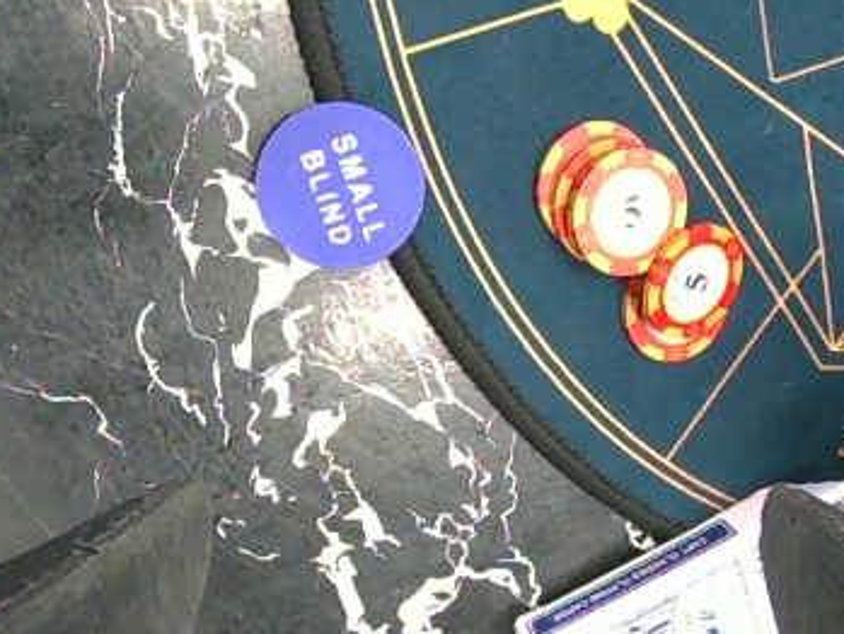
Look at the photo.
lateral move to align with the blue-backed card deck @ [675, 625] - right: 6.8 cm
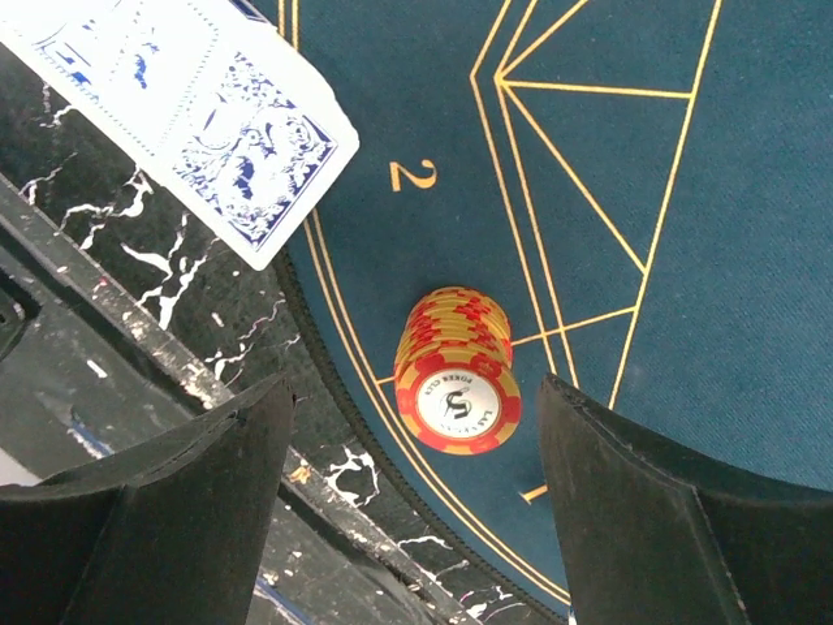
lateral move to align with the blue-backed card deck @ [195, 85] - left: 7.0 cm
